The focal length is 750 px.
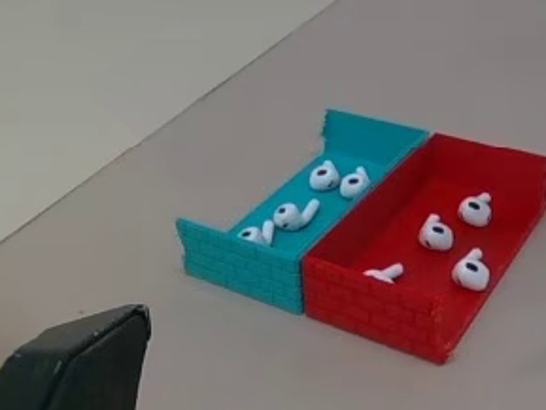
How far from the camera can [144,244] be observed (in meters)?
0.396

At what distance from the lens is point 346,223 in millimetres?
356

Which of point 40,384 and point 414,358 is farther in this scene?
point 414,358

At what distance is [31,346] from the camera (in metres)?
0.083

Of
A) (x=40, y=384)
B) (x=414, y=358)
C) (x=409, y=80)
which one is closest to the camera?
(x=40, y=384)

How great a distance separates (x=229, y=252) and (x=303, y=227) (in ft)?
0.199

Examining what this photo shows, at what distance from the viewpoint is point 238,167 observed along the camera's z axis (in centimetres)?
46.3

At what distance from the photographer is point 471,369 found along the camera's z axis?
0.960 ft

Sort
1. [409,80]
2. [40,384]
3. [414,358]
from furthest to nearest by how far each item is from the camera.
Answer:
[409,80]
[414,358]
[40,384]

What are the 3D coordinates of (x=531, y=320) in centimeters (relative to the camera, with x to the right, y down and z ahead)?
(11.3, 5.0, 31.6)

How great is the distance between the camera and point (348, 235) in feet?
1.177

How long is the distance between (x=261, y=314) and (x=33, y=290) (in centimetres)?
11.7

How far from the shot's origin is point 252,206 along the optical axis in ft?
1.385

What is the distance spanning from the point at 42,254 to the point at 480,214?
228mm

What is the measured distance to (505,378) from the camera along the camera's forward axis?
0.940ft

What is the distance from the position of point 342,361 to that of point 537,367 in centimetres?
7.9

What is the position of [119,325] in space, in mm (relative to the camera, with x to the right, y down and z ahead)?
(-18, 14, 89)

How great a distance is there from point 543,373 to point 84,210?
0.267 metres

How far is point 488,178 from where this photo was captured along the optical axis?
406 millimetres

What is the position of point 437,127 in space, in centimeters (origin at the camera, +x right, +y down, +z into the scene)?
(10.6, -4.9, 48.4)

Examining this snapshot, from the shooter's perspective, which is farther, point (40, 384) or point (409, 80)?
point (409, 80)

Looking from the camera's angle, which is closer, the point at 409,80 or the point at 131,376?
the point at 131,376

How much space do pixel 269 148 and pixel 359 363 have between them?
207 millimetres
